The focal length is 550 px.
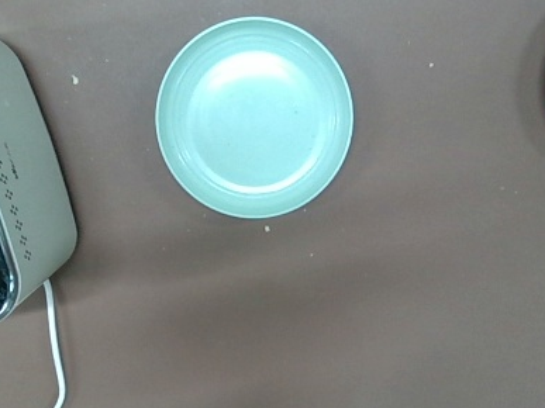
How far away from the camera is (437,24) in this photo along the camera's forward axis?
57.0cm

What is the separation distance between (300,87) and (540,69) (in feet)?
0.819

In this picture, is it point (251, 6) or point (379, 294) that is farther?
point (379, 294)

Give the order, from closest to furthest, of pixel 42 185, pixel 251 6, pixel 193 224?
1. pixel 42 185
2. pixel 251 6
3. pixel 193 224

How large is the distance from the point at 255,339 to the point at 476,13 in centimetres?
42.1

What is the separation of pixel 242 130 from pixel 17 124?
218 mm

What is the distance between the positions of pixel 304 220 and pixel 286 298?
9.5 cm

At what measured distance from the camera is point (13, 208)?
1.438 ft

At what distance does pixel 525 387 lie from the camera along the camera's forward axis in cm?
65.8

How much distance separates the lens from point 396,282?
624 millimetres

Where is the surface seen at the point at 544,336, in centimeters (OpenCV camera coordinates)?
(32.0, 15.8, 64.5)

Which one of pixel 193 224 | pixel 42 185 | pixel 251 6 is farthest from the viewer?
pixel 193 224

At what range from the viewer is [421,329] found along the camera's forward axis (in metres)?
0.637

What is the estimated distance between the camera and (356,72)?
576mm

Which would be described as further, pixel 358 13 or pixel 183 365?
pixel 183 365

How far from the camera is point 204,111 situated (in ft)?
1.866

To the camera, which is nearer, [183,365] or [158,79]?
[158,79]

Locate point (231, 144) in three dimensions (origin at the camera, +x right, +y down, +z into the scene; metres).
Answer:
(-0.044, -0.062, 0.577)

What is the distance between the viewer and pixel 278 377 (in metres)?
0.641

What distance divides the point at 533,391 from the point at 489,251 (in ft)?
0.636

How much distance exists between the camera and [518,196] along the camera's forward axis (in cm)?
61.0

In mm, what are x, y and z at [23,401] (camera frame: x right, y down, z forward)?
(-304, 241, 634)

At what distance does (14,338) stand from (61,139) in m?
0.243
